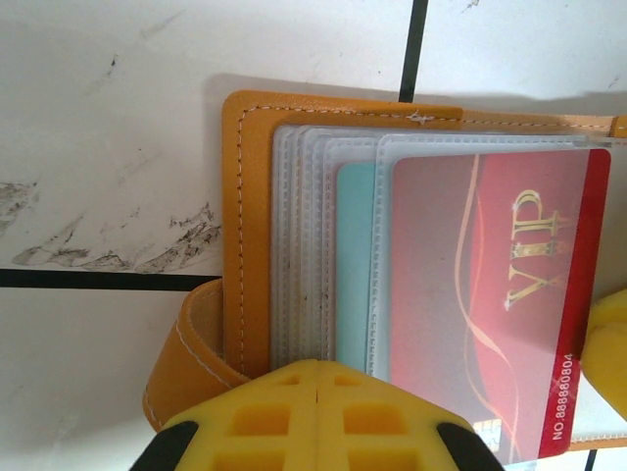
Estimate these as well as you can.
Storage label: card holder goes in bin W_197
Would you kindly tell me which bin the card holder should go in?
The card holder should go in bin W_197.
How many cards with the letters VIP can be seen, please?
There is one card with the letters VIP in view.
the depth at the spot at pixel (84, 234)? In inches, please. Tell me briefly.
Approximately 3.2in.
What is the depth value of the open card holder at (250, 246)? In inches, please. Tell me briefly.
3.3in or so.
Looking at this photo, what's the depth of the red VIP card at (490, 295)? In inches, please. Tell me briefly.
Estimated at 3.6in.
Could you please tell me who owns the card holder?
Sorry, I can't tell from the photo.
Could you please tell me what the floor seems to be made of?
The floor seems to be made of tiles.
